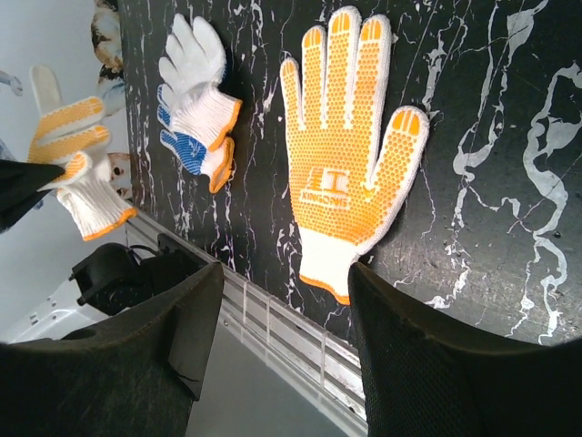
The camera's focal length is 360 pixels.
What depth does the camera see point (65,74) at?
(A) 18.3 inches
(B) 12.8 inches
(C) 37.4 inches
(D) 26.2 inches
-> D
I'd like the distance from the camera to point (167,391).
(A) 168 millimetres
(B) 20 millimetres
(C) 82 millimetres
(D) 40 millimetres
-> C
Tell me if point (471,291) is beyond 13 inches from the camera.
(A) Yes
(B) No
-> B
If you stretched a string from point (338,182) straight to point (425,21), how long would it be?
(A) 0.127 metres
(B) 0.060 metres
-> A
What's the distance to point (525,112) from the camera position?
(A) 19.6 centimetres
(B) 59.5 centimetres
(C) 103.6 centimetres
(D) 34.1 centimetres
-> A
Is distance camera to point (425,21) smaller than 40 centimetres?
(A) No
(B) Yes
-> B
